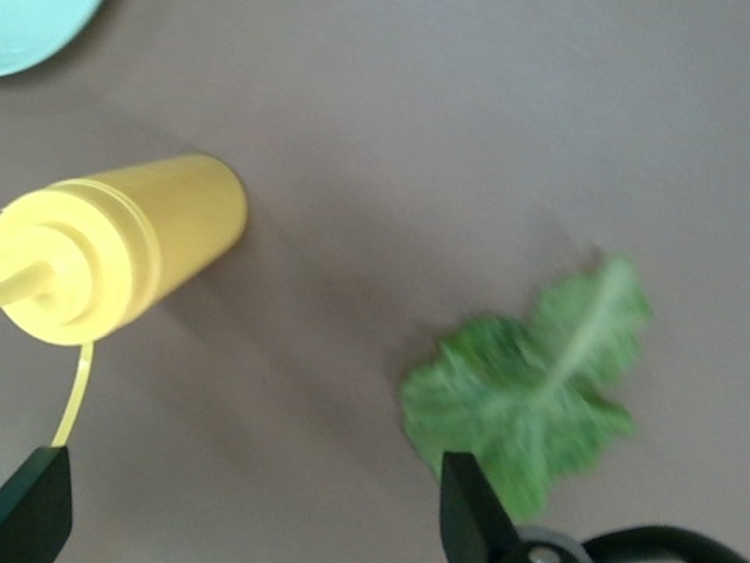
[INFO] the yellow squeeze bottle seen at 88,249 forward distance from tips along the gripper's axis: 2.8 inches
[INFO] the yellow squeeze bottle seen at 88,249 up/down offset (gripper frame): up 1.8 inches
[INFO] fingertip-to-green lettuce leaf seen at 506,394 lateral offset: right 5.1 inches
[INFO] axial distance tip to the green lettuce leaf seen at 506,394: 7.5 inches
[INFO] the yellow squeeze bottle seen at 88,249 left/right of gripper: left
